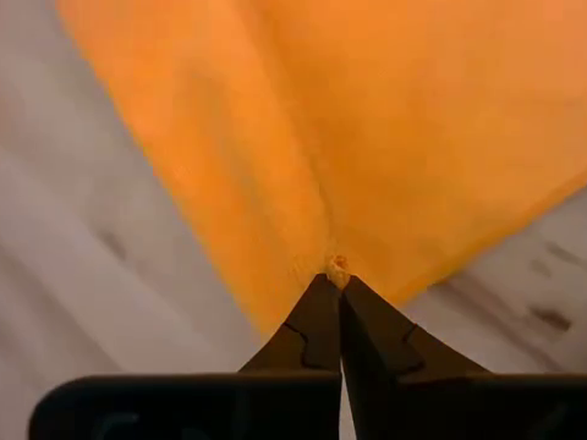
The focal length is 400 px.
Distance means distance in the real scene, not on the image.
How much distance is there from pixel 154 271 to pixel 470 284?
0.484 feet

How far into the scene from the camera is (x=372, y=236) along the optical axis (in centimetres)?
17.1

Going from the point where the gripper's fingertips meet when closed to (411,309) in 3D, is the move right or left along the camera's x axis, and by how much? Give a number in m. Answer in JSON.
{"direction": "right", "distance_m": 0.036}

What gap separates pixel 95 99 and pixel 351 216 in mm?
149

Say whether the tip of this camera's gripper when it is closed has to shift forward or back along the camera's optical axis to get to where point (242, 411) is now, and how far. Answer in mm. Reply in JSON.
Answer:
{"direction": "back", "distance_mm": 72}

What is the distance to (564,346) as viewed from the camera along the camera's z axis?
149 millimetres

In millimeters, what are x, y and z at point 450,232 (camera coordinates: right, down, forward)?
(66, 5, 162)

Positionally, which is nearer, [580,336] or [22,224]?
[580,336]

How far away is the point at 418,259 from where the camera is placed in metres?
0.166

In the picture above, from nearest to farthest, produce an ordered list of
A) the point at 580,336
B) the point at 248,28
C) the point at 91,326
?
the point at 580,336, the point at 248,28, the point at 91,326

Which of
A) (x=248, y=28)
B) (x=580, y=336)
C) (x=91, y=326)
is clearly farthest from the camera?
(x=91, y=326)

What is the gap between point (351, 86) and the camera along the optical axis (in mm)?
172

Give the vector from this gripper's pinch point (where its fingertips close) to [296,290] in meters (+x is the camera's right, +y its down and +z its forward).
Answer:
(-0.013, 0.011, 0.061)

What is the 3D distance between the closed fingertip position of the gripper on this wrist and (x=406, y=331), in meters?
0.038

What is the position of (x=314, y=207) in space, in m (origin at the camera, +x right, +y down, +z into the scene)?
(0.010, -0.006, 0.175)

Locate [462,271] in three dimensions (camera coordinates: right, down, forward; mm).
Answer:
(70, 22, 161)

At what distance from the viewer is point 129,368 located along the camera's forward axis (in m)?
0.204

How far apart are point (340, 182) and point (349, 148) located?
0.050 ft

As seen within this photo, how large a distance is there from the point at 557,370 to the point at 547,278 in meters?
0.037

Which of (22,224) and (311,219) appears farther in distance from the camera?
(22,224)

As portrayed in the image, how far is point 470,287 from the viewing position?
0.159m

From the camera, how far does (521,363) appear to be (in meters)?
0.154

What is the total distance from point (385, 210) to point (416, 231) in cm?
1.6

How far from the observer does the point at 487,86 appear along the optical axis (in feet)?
0.513

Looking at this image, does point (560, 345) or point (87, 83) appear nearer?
point (560, 345)

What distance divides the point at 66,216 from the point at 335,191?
5.78 inches

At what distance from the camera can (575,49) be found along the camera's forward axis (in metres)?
0.148
